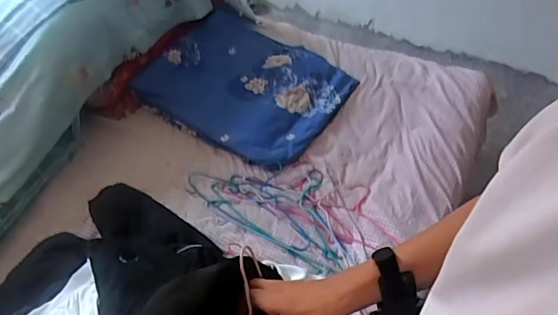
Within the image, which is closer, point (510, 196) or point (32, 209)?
point (510, 196)

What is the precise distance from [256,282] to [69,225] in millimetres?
849

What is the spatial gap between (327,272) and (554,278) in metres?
0.907

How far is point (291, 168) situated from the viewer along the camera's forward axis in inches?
53.59

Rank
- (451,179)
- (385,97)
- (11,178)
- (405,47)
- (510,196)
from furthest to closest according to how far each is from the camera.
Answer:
1. (405,47)
2. (385,97)
3. (451,179)
4. (11,178)
5. (510,196)

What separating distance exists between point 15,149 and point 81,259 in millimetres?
363

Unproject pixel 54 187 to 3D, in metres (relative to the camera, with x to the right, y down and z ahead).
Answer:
(-0.604, 0.082, 1.228)

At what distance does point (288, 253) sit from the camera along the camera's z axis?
3.964 ft

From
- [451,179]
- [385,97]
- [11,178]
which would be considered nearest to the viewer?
[11,178]

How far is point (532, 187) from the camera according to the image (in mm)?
295

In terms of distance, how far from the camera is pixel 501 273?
0.320 m

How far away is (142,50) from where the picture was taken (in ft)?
4.715

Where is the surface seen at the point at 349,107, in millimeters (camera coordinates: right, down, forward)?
(233, -166, 1523)

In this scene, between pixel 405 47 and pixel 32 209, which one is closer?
pixel 32 209

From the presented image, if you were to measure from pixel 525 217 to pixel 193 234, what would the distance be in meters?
0.987

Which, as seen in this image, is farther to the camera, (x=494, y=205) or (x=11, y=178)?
(x=11, y=178)

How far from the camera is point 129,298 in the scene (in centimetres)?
97.2

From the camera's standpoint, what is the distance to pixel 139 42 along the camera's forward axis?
1.418m

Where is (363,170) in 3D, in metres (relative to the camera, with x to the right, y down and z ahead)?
(0.253, 0.038, 1.387)

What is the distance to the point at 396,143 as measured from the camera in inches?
57.36

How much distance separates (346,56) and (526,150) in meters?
1.514

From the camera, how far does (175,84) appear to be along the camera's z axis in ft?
4.940

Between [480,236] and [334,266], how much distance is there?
869 millimetres
